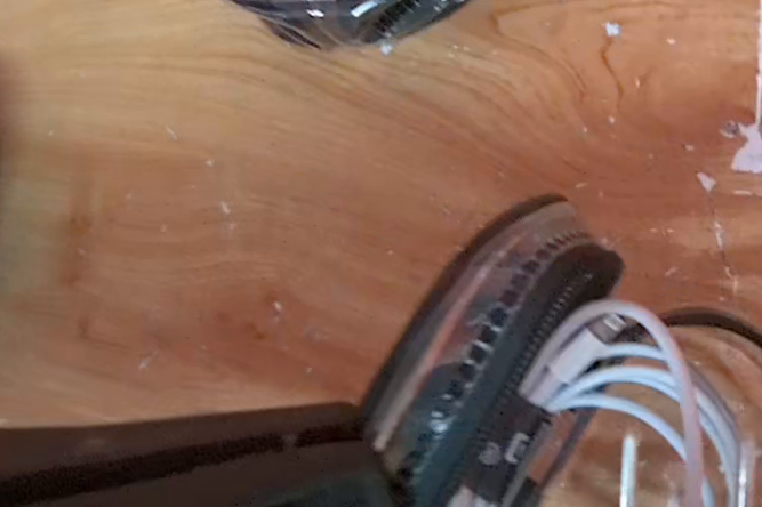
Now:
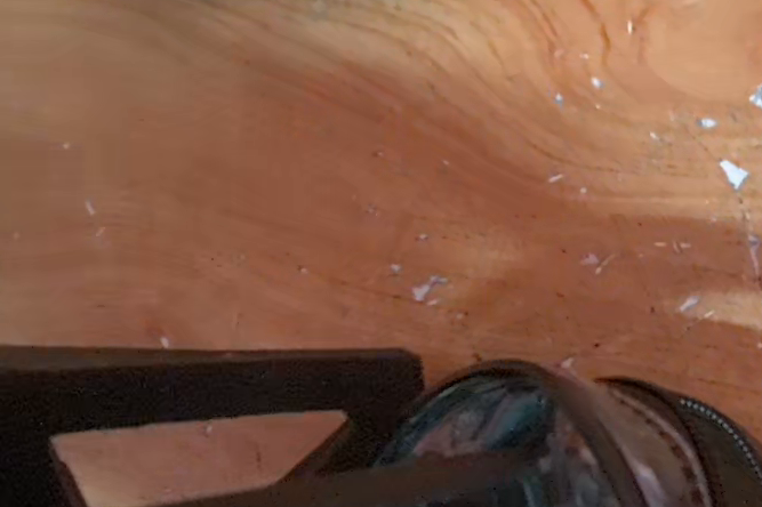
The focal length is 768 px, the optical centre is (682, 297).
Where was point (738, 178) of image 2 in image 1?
[709, 185]
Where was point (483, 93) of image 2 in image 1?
[530, 126]
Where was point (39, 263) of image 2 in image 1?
[179, 248]
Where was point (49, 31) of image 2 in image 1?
[203, 80]
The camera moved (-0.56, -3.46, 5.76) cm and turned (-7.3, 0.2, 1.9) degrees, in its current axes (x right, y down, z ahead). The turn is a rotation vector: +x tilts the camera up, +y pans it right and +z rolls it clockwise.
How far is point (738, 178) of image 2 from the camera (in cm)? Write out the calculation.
In image 1: (709, 185)
Lens distortion: small, but non-square pixels can throw off triangulation
Estimated depth ~ 14.8 cm
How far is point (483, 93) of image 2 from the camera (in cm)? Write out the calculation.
In image 1: (530, 126)
Lens distortion: small, but non-square pixels can throw off triangulation
Estimated depth ~ 16.6 cm
